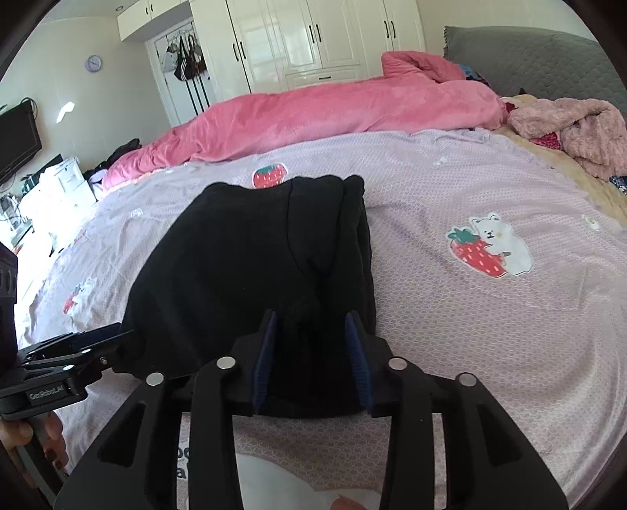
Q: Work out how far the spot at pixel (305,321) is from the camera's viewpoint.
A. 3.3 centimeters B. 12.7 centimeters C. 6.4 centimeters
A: B
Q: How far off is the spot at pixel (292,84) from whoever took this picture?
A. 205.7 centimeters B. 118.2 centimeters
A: A
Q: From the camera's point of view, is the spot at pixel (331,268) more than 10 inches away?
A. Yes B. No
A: B
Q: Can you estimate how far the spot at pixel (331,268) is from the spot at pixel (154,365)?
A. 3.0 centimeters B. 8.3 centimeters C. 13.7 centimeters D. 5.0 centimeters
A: C
